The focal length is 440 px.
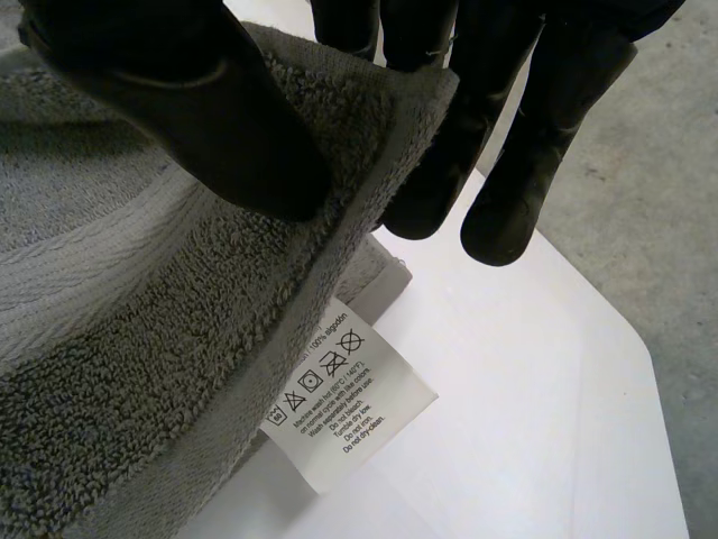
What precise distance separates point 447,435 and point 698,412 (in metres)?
0.610

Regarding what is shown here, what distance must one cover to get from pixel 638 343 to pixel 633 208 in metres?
0.187

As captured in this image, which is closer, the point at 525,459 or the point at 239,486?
the point at 239,486

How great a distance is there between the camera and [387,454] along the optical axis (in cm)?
21.8

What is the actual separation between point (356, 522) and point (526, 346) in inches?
9.71

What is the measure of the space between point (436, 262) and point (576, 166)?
1.173 feet

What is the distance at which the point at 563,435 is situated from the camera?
0.325 m

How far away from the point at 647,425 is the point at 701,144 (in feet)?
1.156

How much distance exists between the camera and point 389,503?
201 mm

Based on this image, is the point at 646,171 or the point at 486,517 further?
the point at 646,171

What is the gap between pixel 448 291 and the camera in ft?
1.181

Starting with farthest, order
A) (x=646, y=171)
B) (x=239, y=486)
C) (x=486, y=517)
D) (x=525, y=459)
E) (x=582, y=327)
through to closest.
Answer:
(x=646, y=171) > (x=582, y=327) > (x=525, y=459) > (x=486, y=517) > (x=239, y=486)

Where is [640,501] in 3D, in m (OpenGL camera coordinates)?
(0.224, -0.185, -0.344)

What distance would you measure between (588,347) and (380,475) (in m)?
0.354

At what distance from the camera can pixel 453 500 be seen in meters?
0.224

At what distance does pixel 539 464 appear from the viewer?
28.5 cm

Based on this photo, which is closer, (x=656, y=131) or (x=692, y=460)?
(x=656, y=131)

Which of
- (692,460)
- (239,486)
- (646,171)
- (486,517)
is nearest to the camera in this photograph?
(239,486)

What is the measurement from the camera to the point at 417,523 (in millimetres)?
202

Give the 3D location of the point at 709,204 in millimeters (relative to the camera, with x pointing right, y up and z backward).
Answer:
(452, 78, -558)

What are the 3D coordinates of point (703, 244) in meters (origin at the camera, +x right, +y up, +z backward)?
(0.458, 0.028, -0.574)

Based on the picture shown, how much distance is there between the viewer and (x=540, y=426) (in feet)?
1.027

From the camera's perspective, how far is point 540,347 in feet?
1.296
